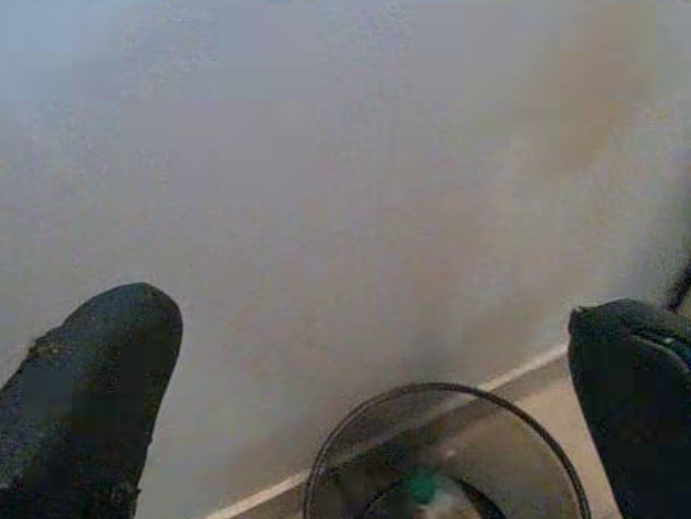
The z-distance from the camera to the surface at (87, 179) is 12 inches.
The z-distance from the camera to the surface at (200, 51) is 12 inches.
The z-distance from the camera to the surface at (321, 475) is 25 inches.
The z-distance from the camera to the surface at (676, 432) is 3 inches.
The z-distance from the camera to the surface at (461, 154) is 18 inches.
